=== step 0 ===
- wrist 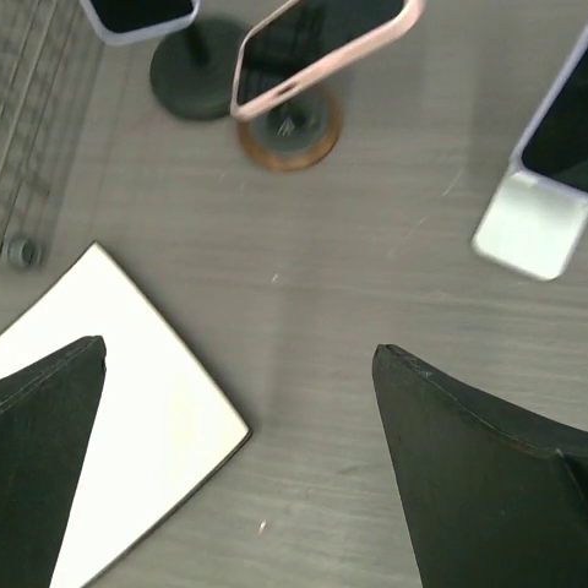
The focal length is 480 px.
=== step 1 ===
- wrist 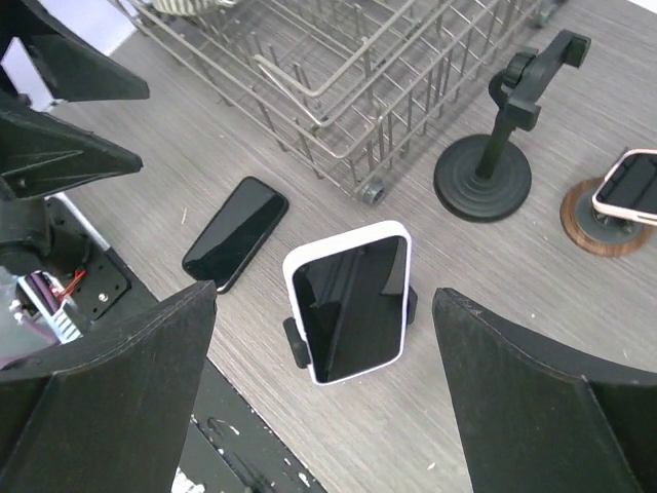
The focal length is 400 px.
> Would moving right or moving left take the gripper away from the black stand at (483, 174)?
left
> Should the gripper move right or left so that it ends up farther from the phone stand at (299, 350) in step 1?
right
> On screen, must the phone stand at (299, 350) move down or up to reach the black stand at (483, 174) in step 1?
up
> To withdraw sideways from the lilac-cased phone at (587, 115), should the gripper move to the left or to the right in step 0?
left
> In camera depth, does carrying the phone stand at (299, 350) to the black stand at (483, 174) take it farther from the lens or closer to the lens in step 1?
farther
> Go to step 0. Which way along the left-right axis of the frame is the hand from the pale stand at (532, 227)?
left
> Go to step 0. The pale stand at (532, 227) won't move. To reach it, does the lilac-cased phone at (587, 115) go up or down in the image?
down
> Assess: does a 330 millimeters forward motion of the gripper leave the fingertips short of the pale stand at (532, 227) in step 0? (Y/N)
N
